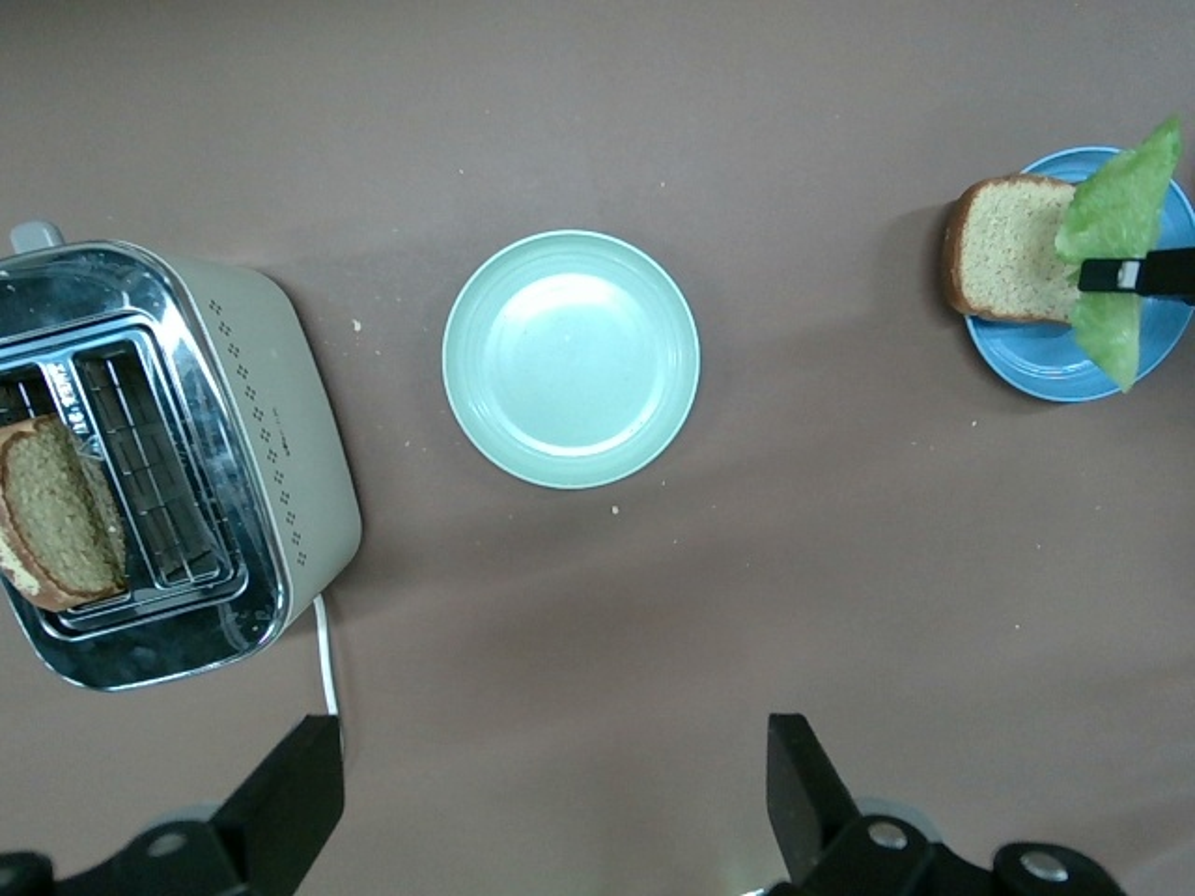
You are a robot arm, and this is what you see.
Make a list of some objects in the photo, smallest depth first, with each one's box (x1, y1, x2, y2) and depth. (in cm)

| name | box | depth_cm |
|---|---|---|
| bread slice | [0, 416, 125, 612] | 38.9 |
| white toaster | [0, 222, 362, 691] | 39.4 |
| bread slice | [943, 174, 1081, 323] | 54.6 |
| blue plate | [443, 231, 700, 489] | 57.9 |
| blue plate | [967, 147, 1195, 401] | 59.5 |

